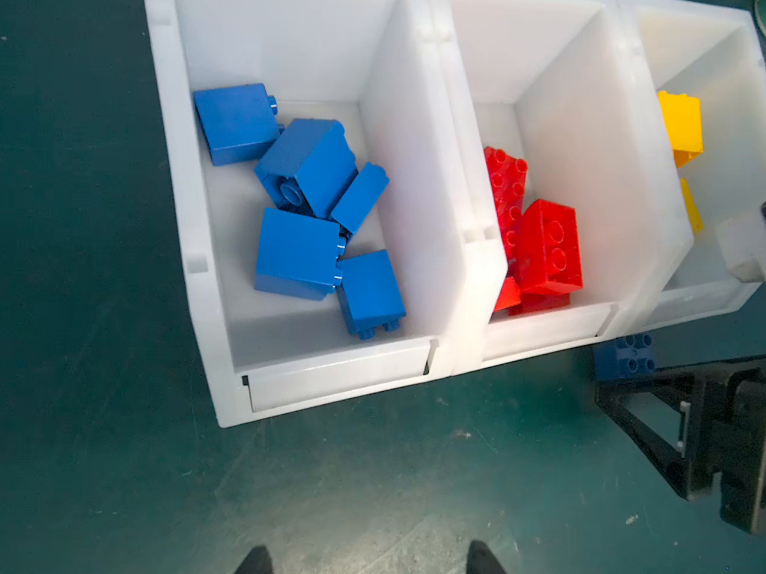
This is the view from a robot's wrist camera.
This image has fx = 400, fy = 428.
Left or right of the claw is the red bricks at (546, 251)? Right.
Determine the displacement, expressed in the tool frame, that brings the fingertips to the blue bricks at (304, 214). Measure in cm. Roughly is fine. Left 3 centimeters, up 4 centimeters and forward 15 centimeters.
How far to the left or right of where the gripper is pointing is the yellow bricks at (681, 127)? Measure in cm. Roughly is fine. Right 22 centimeters.
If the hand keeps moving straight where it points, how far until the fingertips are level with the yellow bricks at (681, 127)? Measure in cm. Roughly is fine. 24 centimeters.
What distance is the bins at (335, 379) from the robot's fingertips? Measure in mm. 96 millimeters.
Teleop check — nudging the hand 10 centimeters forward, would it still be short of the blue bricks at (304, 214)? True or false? True.
